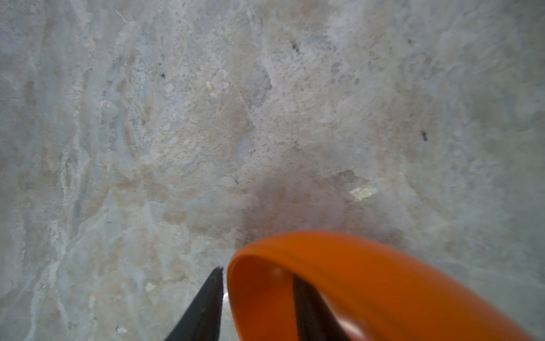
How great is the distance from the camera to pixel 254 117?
0.105 m

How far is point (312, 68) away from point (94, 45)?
0.452 ft

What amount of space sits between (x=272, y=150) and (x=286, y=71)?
0.127 feet

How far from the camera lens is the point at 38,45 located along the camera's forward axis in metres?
0.133

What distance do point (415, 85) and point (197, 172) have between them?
0.390 feet

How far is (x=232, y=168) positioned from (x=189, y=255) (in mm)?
59

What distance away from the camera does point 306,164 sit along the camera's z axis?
0.101 metres

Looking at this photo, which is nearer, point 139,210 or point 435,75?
point 435,75

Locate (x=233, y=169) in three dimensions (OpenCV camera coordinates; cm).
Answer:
(-1.4, -0.1, 11.0)

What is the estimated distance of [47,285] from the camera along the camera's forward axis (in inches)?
5.87

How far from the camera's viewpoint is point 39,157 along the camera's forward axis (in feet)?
0.462

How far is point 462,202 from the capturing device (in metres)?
0.087

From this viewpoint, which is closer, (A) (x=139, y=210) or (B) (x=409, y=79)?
(B) (x=409, y=79)

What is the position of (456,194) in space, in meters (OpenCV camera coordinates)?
(0.091, 0.010, 0.088)

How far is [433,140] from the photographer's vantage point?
88mm

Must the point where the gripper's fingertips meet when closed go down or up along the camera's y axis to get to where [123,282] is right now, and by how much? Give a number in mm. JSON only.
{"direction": "down", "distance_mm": 22}

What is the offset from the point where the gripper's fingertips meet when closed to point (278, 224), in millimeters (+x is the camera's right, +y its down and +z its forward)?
(13, -22, 12)

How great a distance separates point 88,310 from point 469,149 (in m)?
0.251

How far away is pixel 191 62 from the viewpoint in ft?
0.361

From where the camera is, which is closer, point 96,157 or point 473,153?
point 473,153

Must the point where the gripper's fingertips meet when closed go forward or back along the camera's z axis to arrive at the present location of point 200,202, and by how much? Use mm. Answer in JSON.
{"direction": "forward", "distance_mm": 21}

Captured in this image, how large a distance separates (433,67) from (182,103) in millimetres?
127

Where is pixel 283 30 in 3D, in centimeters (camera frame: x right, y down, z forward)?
(1.3, -6.8, 9.8)

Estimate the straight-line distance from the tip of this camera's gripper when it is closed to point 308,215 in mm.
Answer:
41

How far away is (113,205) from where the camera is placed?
0.130 metres
